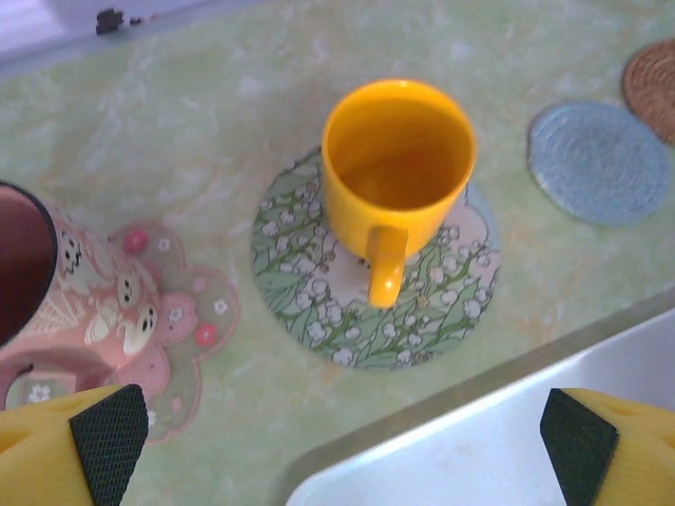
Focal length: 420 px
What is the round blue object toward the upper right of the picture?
It looks like a round blue coaster.
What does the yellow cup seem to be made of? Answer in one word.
Ceramic
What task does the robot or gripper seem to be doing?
It seems to be picking up a mug from a coaster or placing one there.
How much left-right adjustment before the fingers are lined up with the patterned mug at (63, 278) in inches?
4.9in left
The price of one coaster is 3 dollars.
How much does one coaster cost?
One coaster costs 3 dollars.
